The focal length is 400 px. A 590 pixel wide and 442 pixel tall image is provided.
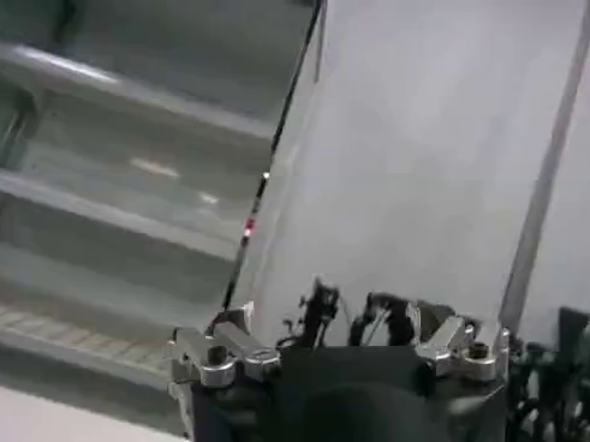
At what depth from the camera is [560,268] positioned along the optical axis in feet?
5.38

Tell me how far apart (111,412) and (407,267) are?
121.4 centimetres

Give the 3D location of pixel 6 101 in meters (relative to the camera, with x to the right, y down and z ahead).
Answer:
(-0.942, -0.390, 1.376)

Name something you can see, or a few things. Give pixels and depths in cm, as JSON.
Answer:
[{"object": "plain grey wall panel", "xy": [441, 156], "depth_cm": 166.7}]

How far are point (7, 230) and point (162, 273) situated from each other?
1.808 feet

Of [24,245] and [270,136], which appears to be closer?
[270,136]

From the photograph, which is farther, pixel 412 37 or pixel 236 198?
pixel 412 37

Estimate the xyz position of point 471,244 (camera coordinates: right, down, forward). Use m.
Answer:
(0.761, 0.101, 1.656)

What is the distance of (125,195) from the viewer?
147.6 centimetres

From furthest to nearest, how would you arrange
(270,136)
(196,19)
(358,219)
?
1. (358,219)
2. (196,19)
3. (270,136)

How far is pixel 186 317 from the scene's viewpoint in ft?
4.63

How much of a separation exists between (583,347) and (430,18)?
1467 mm

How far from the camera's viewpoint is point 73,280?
1.43 metres

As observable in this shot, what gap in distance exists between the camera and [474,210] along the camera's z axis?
1.66m

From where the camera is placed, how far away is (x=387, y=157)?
166.1 cm

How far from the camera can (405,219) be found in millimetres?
1654

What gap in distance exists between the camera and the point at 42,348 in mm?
1049

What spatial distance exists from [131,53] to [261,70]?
0.49 metres
